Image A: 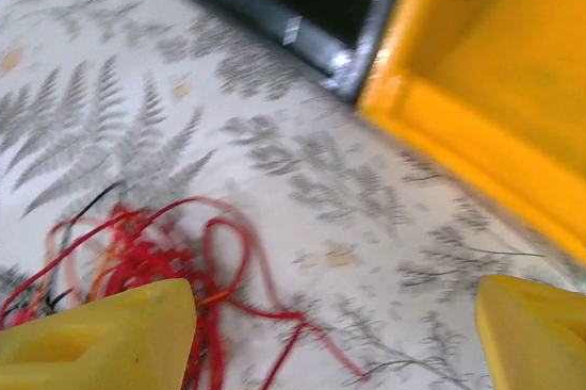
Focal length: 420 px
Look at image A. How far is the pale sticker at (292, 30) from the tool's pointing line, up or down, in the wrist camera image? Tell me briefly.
I'd say 0.035 meters up.
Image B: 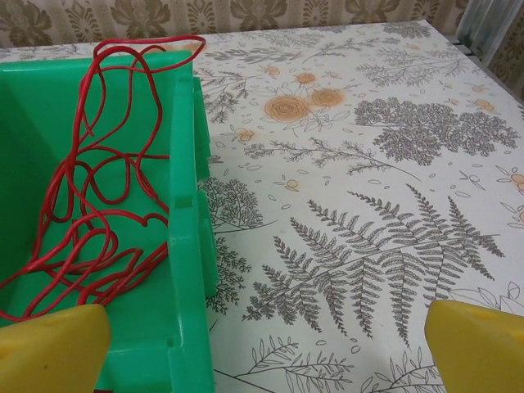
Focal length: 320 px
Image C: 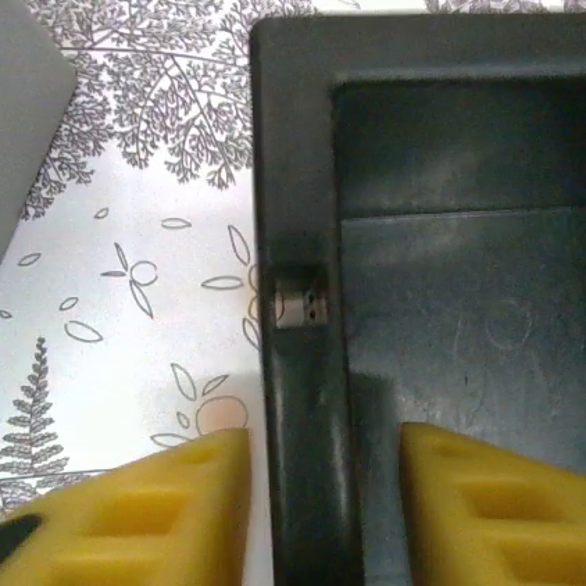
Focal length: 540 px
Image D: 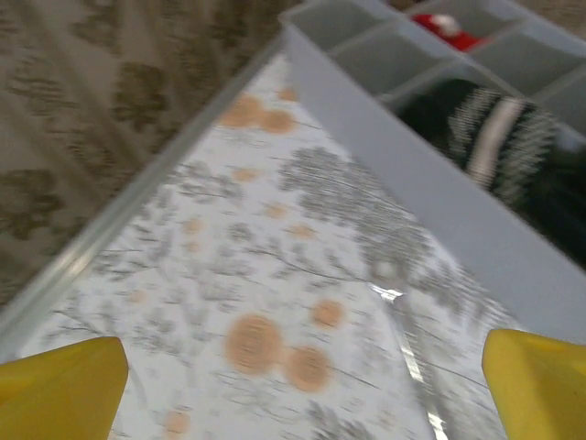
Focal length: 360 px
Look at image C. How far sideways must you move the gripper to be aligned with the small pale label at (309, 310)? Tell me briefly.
0.002 meters to the left, roughly.
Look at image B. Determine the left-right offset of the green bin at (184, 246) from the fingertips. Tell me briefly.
Should be 0.028 meters to the left.
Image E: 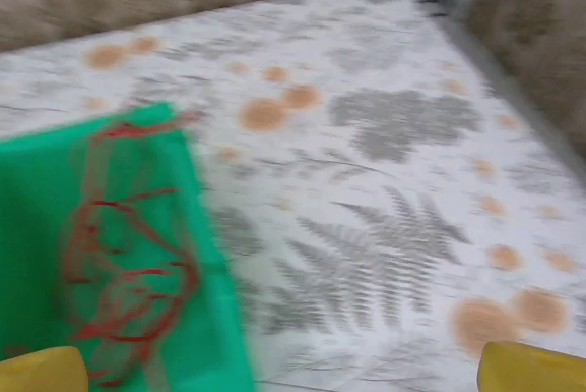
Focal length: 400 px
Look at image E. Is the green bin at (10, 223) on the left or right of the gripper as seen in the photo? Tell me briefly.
From what I can see, left.
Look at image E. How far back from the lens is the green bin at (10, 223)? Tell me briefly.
It's roughly 0.231 meters from the lens.
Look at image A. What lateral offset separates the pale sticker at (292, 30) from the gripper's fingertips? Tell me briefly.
It comes to 0.018 meters to the left.
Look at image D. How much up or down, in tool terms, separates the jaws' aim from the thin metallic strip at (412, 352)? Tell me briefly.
A correction of 0.109 meters down.
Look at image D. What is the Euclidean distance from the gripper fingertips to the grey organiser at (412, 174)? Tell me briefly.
The gap is 0.186 meters.
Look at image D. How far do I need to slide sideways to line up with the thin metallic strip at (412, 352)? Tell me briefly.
My estimate is 0.075 meters to the right.
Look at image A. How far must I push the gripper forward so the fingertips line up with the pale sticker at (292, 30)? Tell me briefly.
I'd say 0.128 meters.
